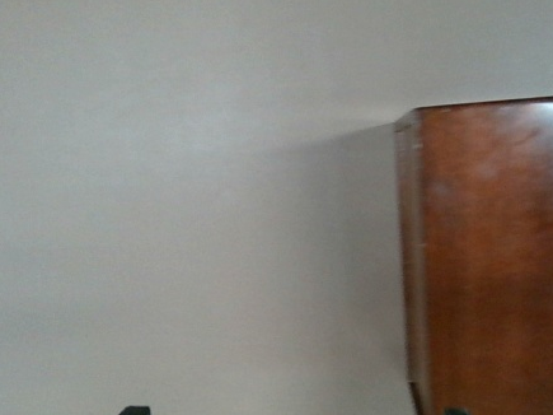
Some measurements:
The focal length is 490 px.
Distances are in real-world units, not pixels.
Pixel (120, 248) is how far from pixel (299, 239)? 240 millimeters
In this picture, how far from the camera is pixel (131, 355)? 691 millimeters
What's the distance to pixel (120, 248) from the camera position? 675 millimeters
